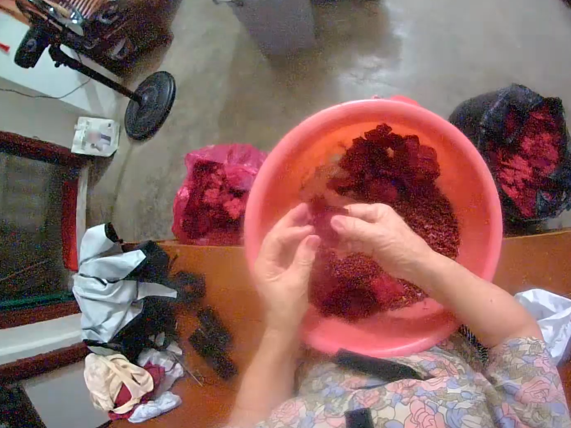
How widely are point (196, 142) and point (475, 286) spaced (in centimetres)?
110.9

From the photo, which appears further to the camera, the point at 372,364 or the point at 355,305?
the point at 355,305

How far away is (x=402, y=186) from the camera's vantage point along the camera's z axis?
369 mm

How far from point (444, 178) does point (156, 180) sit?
45.74 inches

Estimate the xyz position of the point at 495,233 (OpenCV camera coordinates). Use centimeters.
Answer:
(29.4, 3.0, 26.6)

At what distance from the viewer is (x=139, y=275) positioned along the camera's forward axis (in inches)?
22.07

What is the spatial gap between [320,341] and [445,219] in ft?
0.886

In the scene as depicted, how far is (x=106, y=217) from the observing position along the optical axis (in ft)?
3.849

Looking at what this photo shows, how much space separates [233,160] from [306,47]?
0.647 metres

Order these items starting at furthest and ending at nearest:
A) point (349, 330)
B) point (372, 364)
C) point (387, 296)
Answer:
point (387, 296) > point (349, 330) > point (372, 364)

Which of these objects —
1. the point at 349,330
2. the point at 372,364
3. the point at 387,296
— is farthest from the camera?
the point at 387,296

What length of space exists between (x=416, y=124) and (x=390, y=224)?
15.8cm

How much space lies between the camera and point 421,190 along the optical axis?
36.0 cm

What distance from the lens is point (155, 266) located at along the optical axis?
596 millimetres

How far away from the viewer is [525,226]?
0.452 meters

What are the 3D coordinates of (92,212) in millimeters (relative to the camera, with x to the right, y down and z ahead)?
(-1175, -4, 1206)

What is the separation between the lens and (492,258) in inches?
10.57

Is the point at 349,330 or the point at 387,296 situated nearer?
the point at 349,330

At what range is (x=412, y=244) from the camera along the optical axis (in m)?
0.241

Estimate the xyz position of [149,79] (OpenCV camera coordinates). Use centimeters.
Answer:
(-75.4, -70.5, 108.1)

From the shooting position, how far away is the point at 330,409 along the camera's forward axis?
0.207m

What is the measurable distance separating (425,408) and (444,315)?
184mm
